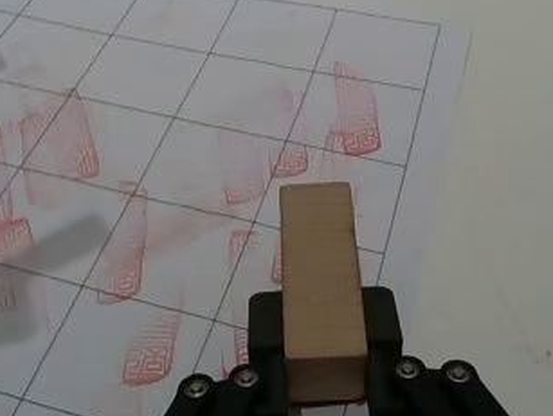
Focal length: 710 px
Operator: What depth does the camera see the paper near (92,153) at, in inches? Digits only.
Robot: 8.7
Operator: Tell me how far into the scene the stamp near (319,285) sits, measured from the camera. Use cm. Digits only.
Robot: 16.8
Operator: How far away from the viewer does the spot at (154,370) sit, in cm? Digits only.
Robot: 19.2
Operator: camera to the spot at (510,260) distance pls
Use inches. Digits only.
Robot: 7.6
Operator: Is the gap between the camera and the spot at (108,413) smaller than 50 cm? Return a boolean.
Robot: true
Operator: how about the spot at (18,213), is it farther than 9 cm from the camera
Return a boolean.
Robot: true
